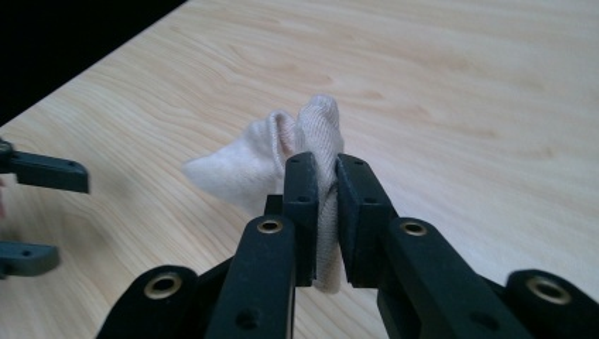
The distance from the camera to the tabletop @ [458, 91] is 9.2 inches.
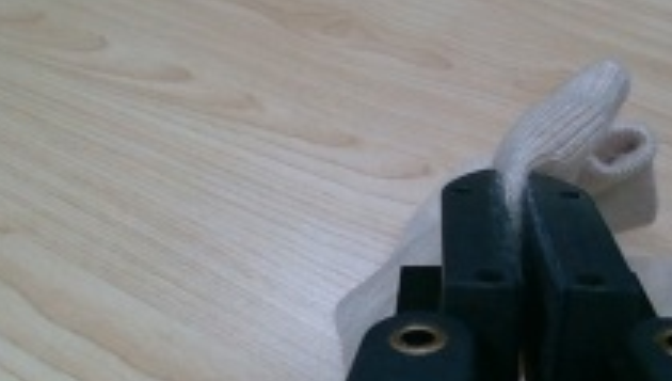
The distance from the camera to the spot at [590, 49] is 11.6 inches.
